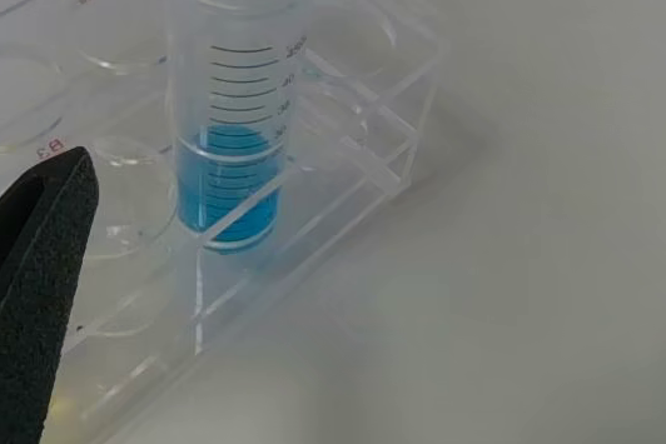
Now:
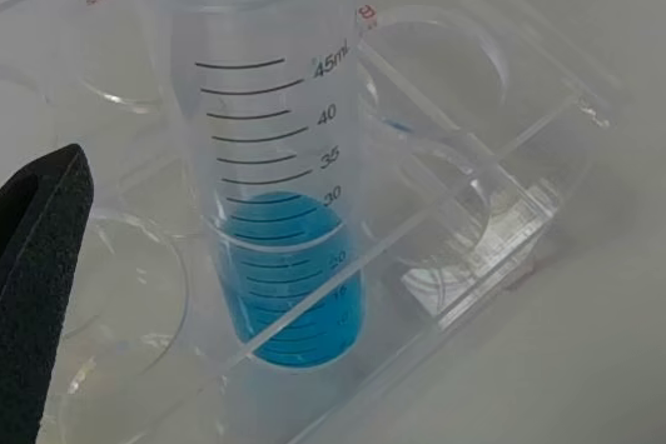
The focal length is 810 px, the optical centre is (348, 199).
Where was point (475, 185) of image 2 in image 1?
[364, 124]
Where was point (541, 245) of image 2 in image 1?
[416, 168]
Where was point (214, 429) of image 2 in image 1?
[170, 308]
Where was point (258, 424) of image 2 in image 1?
[205, 303]
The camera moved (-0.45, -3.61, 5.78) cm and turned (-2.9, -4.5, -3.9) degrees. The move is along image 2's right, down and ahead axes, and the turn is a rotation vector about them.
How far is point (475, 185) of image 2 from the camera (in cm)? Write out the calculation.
Match in image 1: (364, 124)
Lens distortion: small
Without the rotation = (364, 124) rotated by (2.9, 4.5, 3.9) degrees = (435, 85)
Disparity in y = 85 - 185 = -100 px
Pixels from centre = 85 - 199 = -114 px
Depth = (focal length * move down - pixels from centre * move ahead) / disparity = (810 * (-3.61) - (-114) * 5.78) / (-100) = (-2924.1 - (-658.92)) / (-100) = -2265.18 / (-100) = 22.7 cm
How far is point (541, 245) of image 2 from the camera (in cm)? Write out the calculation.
Match in image 1: (416, 168)
Lens distortion: small
Without the rotation = (416, 168) rotated by (2.9, 4.5, 3.9) degrees = (484, 133)
Disparity in y = 133 - 245 = -112 px
Pixels from centre = 133 - 199 = -66 px
Depth = (focal length * move down - pixels from centre * move ahead) / disparity = (810 * (-3.61) - (-66) * 5.78) / (-112) = (-2924.1 - (-381.48)) / (-112) = -2542.62 / (-112) = 22.7 cm
